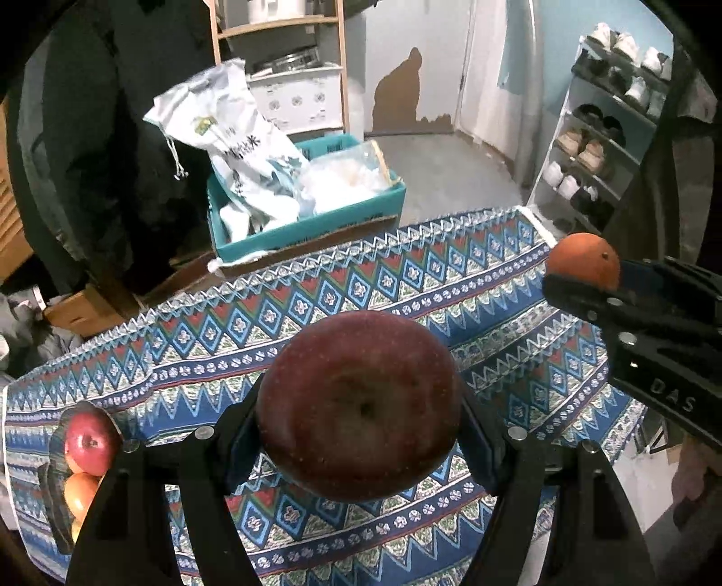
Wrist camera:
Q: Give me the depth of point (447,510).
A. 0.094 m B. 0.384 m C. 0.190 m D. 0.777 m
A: C
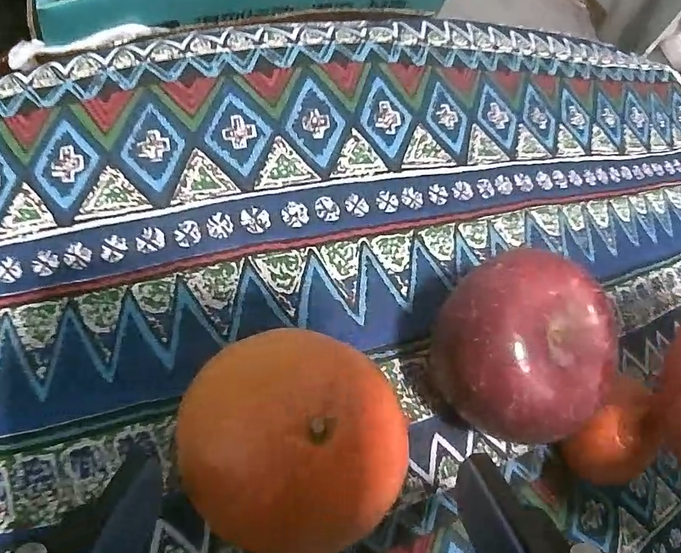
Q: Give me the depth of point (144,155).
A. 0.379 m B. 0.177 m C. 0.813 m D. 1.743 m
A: B
